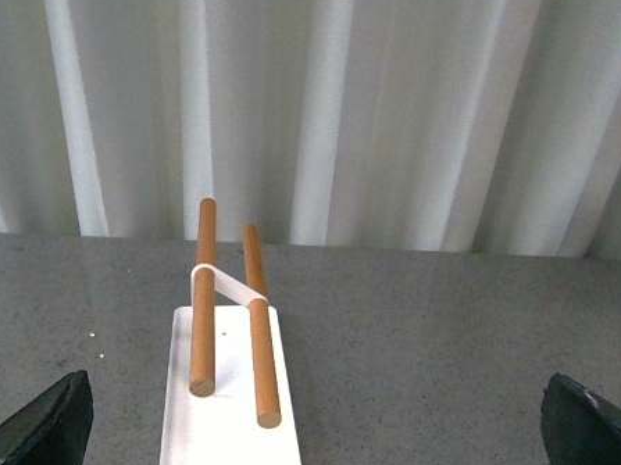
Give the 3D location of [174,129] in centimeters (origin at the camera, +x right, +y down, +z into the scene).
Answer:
(-17.0, -12.7, 68.9)

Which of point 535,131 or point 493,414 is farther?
point 535,131

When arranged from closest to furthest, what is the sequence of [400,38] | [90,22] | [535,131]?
[90,22] → [400,38] → [535,131]

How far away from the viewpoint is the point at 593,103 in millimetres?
667

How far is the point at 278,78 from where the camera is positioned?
66.5cm

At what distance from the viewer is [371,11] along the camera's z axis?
0.613m

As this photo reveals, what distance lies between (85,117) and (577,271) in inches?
25.32

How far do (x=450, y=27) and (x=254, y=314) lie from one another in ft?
1.375

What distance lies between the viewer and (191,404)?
0.455 m

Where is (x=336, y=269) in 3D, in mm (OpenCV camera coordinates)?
(32, 47, 697)

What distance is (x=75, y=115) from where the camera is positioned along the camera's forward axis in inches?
24.81

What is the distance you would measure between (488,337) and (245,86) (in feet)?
1.270

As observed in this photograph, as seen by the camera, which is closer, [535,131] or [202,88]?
[202,88]

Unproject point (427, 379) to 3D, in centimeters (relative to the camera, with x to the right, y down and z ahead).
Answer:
(10.9, 13.9, 52.2)

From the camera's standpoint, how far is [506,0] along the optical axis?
1.970 ft

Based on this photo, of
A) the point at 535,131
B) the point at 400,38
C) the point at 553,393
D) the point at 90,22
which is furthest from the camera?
the point at 535,131

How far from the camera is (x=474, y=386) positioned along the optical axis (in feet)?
1.702

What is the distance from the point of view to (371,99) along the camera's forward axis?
0.667 meters

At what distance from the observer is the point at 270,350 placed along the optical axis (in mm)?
364

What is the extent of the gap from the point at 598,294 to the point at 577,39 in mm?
297

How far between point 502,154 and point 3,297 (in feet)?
2.040

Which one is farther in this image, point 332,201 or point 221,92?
point 332,201

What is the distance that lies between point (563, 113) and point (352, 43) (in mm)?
270
